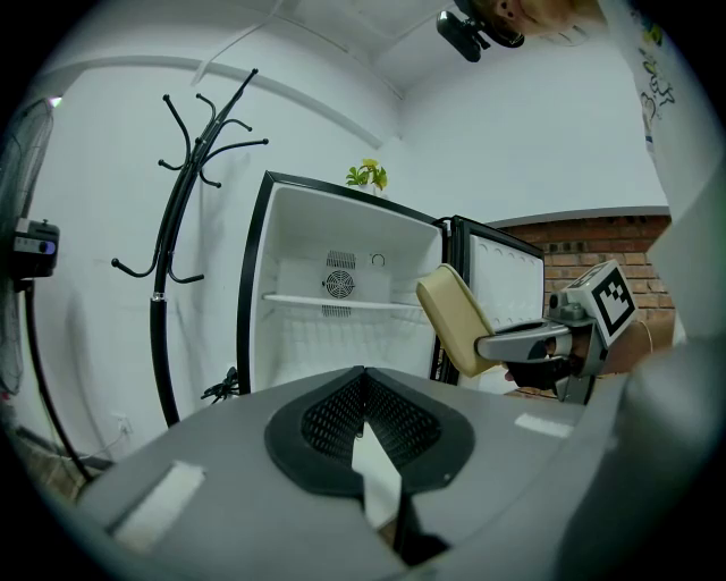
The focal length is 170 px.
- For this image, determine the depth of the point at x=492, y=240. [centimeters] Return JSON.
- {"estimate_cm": 36.7}
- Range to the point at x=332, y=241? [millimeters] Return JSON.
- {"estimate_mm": 486}
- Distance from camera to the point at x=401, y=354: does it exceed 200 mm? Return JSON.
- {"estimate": true}
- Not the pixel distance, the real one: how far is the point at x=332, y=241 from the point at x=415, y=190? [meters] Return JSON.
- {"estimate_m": 0.838}
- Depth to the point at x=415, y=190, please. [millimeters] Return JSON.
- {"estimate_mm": 1009}
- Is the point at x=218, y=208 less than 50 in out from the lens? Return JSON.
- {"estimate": true}
